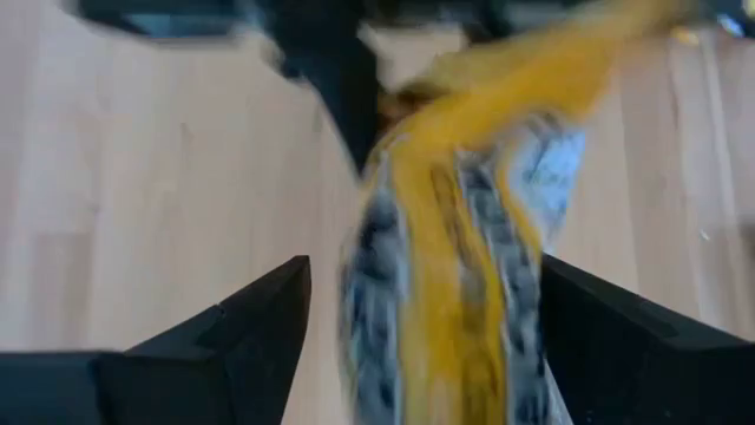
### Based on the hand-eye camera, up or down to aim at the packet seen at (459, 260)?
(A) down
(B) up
B

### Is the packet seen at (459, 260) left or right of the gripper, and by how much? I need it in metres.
0.007 meters right

